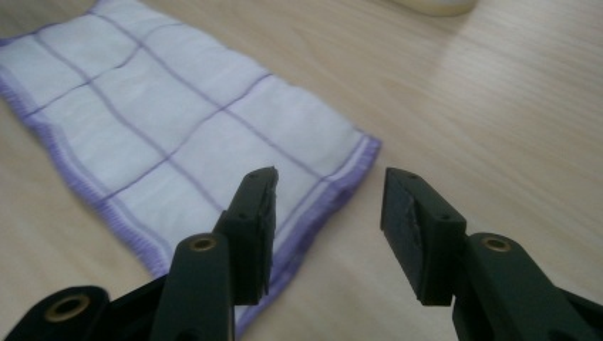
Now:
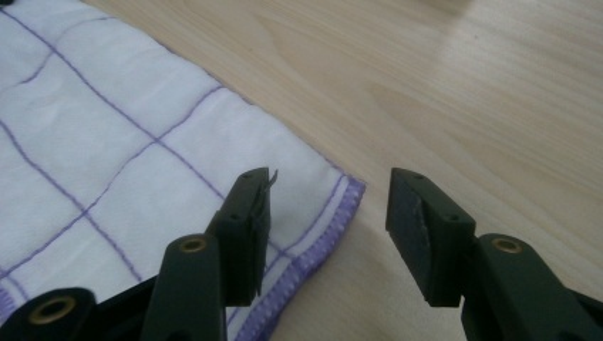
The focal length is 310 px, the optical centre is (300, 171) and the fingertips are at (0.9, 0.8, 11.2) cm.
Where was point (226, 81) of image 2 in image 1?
[275, 70]
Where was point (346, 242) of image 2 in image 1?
[369, 179]
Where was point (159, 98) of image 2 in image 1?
[225, 80]
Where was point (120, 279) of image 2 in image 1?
[197, 201]
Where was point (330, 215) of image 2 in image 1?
[356, 159]
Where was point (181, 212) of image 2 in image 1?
[244, 157]
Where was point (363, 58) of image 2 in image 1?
[378, 61]
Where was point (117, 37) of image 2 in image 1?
[190, 37]
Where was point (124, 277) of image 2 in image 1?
[200, 200]
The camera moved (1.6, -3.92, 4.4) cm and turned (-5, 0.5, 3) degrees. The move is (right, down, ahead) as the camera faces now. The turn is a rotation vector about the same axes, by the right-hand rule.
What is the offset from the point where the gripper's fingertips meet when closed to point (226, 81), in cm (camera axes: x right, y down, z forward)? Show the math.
Match in image 1: (275, 70)
Lens distortion: small
Corrected for the turn = (275, 70) rotated by (5, -0.5, -3) degrees = (265, 41)
Shift in y = 41 − 81 = -40 px
Pixels from centre = 41 − 171 = -130 px
Depth = (focal length × move down − pixels from centre × move ahead) ÷ shift = (310 × (-3.92) − (-130) × 4.4) ÷ (-40) = (-1215.2 − (-572)) ÷ (-40) = -643.2 ÷ (-40) = 16.1 cm
Right of the camera = (x − centre x) × depth ÷ focal length = (226 − 300) × 16.1 ÷ 310 = -3.8 cm
Down from the camera = (y − centre y) × depth ÷ focal length = (81 − 171) × 16.1 ÷ 310 = -4.7 cm
From the fingertips = (right, down, depth) − fingertips = (-3.8, -4.7, 16.1) − (0.9, 0.8, 11.2) = (-4.7, -5.5, 4.9) cm
Between the fingers? no
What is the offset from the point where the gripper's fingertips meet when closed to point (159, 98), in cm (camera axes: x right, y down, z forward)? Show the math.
Match in image 1: (225, 80)
Lens distortion: small
Corrected for the turn = (225, 80) rotated by (5, -0.5, -3) degrees = (214, 54)
Shift in x = 214 − 159 = 55 px
Pixels from centre = 214 − 300 = -86 px
Depth = (focal length × move right − pixels from centre × move ahead) ÷ shift = (310 × 1.6 − (-86) × 4.4) ÷ 55 = (496 − (-378.4)) ÷ 55 = 874.4 ÷ 55 = 15.9 cm
Right of the camera = (x − centre x) × depth ÷ focal length = (159 − 300) × 15.9 ÷ 310 = -7.2 cm
Down from the camera = (y − centre y) × depth ÷ focal length = (98 − 171) × 15.9 ÷ 310 = -3.7 cm
From the fingertips = (right, down, depth) − fingertips = (-7.2, -3.7, 15.9) − (0.9, 0.8, 11.2) = (-8.1, -4.5, 4.7) cm
Between the fingers? no
